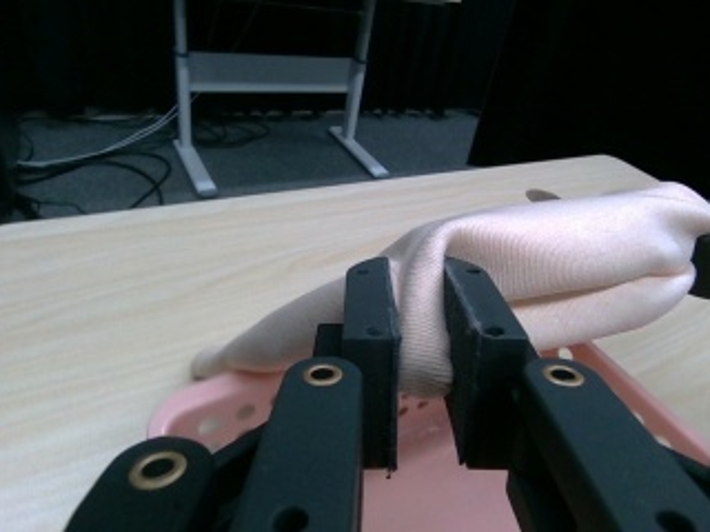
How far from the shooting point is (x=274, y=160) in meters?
2.058

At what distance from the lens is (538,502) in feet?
0.221

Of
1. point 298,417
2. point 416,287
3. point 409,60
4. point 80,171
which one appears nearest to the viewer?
point 298,417

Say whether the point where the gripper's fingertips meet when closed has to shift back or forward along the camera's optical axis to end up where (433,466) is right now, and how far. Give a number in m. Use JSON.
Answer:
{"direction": "forward", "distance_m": 0.144}

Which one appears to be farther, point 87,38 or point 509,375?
point 87,38

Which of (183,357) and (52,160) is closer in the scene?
(183,357)

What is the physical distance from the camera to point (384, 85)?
2.607 meters

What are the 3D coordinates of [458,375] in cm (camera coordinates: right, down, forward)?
(1.9, 2.0, 8.6)

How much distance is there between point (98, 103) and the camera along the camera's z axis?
2062 mm

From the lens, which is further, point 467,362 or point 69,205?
point 69,205

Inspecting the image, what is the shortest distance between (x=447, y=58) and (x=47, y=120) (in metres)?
1.961

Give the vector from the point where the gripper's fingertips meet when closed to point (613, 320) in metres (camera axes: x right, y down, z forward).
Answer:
(0.060, 0.008, 0.021)

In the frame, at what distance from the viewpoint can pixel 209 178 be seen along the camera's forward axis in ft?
5.918

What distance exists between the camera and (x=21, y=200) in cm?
157.7

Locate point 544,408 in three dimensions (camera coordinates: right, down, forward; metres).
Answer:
(0.025, 0.019, 0.062)

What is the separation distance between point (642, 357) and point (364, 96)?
2.452 metres

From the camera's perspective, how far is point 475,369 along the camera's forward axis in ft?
0.249

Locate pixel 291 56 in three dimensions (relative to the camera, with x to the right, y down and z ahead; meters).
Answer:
(-0.260, -0.866, 1.992)

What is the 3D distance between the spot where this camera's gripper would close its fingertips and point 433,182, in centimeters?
46.3

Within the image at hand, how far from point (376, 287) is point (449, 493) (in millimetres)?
195

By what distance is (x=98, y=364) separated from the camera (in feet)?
0.955

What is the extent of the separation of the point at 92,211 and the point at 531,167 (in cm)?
146.5

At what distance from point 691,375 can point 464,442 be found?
1.244ft

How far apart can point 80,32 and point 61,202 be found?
73.3cm

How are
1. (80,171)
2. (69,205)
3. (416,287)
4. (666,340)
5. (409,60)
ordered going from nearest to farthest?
(416,287), (666,340), (69,205), (80,171), (409,60)

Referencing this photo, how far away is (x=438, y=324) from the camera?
94 millimetres

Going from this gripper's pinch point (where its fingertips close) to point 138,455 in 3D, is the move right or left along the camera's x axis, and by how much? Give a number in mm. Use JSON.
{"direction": "left", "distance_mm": 39}
